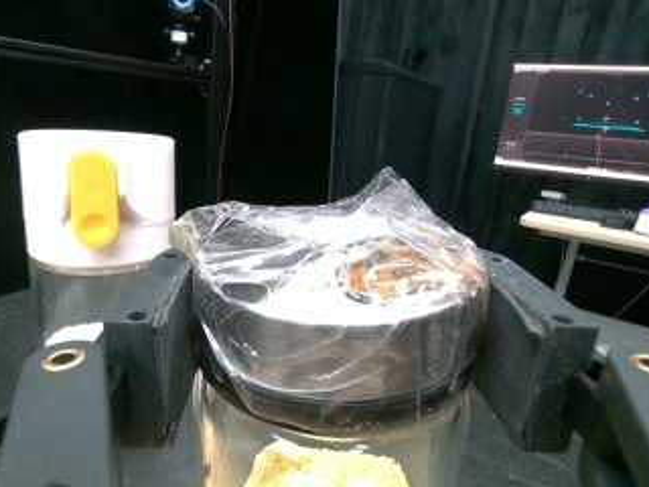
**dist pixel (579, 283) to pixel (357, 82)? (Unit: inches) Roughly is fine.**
roughly 42 inches

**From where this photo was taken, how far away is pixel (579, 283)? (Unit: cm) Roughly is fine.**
Depth: 166 centimeters.

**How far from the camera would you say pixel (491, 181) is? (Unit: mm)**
It's about 1921 millimeters away.

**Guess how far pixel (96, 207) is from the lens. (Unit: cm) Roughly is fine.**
Pixel (96, 207) sits about 14 centimeters away.

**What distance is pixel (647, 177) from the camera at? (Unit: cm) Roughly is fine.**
It's about 146 centimeters away.

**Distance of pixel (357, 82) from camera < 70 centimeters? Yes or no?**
no

